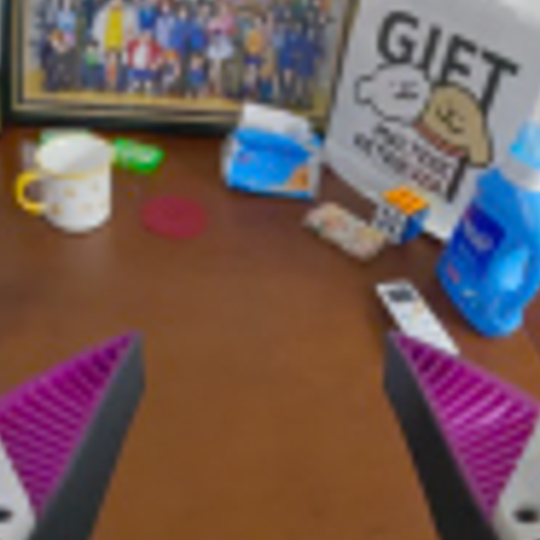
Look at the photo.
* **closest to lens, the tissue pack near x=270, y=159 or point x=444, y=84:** point x=444, y=84
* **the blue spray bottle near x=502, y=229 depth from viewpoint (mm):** 524
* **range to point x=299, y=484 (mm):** 412
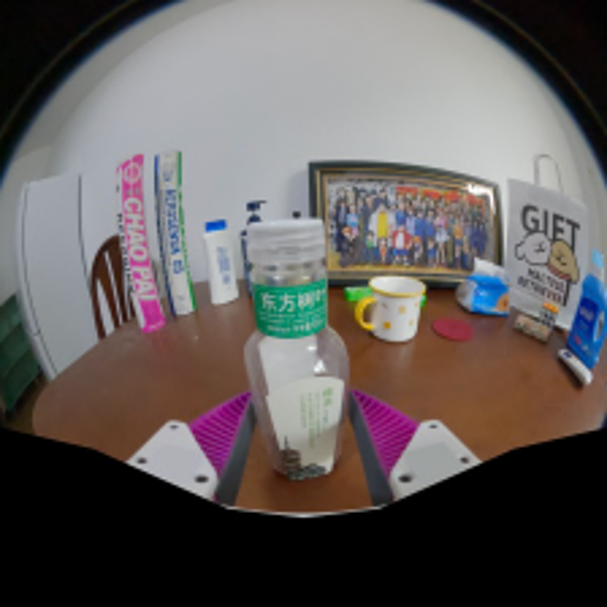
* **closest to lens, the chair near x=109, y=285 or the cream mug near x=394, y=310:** cream mug
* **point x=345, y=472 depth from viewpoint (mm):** 169
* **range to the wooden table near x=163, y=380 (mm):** 290
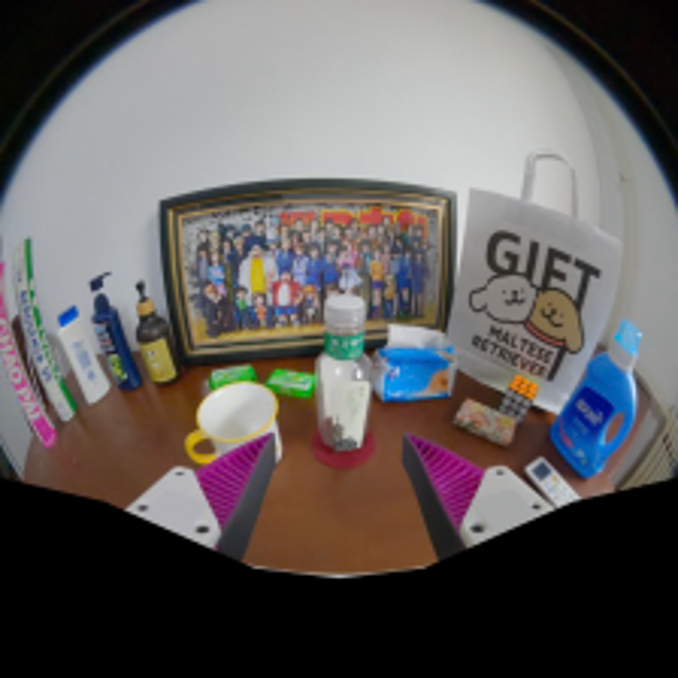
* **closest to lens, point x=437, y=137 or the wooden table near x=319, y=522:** wooden table near x=319, y=522
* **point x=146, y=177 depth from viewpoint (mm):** 361
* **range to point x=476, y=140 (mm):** 462
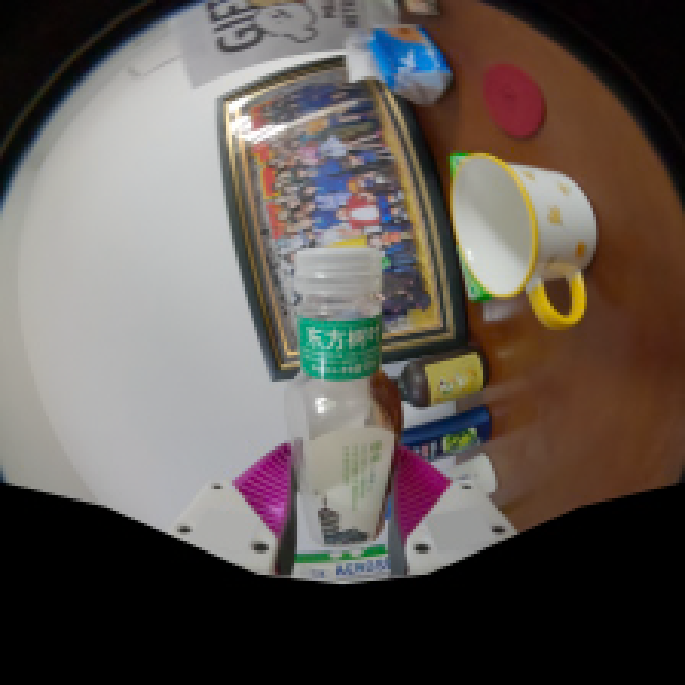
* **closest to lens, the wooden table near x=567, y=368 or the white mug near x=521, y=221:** white mug
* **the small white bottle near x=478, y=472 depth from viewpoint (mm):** 364
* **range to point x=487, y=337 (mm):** 343
